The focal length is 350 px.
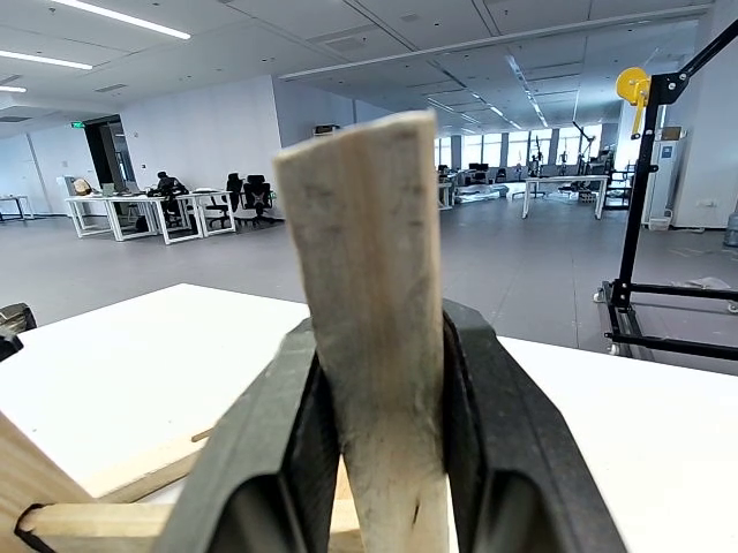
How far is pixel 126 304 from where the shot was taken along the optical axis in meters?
0.726

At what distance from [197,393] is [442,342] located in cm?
43.2

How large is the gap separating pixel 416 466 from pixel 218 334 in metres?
0.555

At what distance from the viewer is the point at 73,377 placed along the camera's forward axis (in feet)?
1.551

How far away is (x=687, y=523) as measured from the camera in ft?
0.757

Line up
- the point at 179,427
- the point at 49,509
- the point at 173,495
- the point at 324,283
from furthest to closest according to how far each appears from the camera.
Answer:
1. the point at 179,427
2. the point at 173,495
3. the point at 49,509
4. the point at 324,283

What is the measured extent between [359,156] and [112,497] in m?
0.360

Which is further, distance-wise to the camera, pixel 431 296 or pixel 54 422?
pixel 54 422

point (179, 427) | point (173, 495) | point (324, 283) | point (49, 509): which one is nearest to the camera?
point (324, 283)

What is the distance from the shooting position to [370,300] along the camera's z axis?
61mm

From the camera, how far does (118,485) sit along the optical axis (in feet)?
0.938

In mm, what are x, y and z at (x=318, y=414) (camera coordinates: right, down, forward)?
(-11, 22, 64)

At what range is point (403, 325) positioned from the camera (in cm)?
6.3

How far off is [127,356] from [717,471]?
68.6cm

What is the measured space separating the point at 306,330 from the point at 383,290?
0.024 m

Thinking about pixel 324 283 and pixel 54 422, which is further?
pixel 54 422

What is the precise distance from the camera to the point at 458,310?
7.9 centimetres

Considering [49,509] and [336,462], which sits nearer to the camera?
[336,462]

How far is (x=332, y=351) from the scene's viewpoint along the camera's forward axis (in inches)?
2.55

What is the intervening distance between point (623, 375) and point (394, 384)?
42.3 cm

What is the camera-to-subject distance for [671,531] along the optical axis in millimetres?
228

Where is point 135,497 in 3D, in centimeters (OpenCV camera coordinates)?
(-20.0, 16.6, 28.5)

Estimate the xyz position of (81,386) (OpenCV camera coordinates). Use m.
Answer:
(-0.385, 0.119, 0.450)
